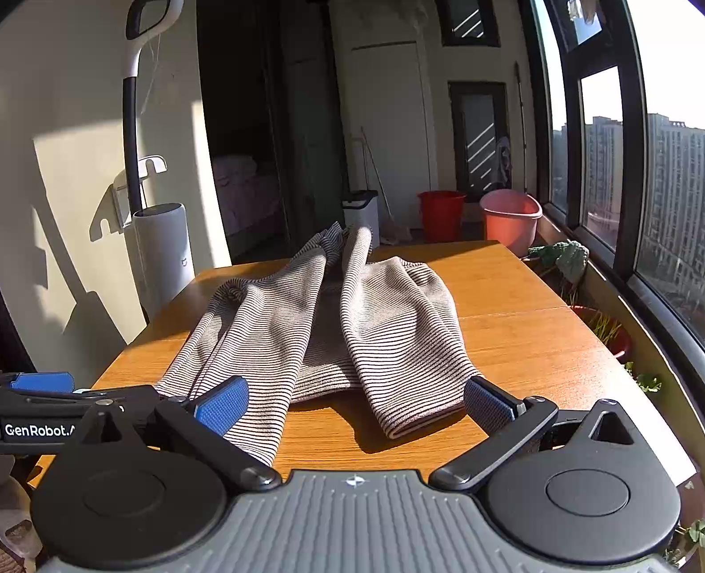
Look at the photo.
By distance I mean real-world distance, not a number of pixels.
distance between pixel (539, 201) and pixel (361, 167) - 137 cm
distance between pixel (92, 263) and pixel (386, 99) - 222 cm
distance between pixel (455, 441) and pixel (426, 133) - 240 cm
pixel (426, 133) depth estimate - 221 cm
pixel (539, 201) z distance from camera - 216 cm
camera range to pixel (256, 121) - 194 cm
